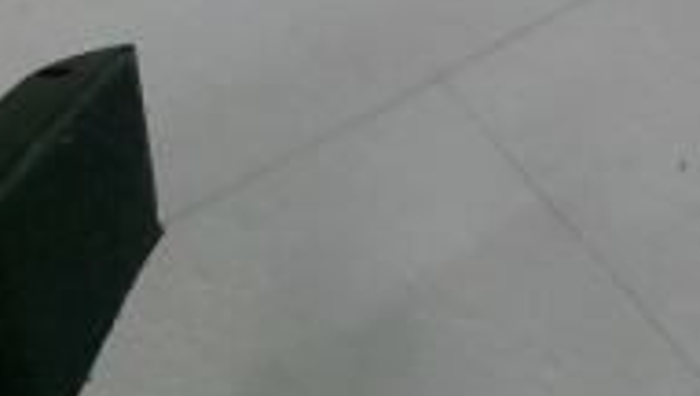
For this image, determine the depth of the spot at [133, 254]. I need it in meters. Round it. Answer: Approximately 0.10m
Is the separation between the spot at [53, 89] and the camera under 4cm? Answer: No
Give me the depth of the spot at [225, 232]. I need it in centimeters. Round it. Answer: Approximately 16cm
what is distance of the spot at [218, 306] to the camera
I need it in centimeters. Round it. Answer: Approximately 15cm
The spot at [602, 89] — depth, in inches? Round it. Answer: Approximately 7in
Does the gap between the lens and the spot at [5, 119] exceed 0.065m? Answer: Yes
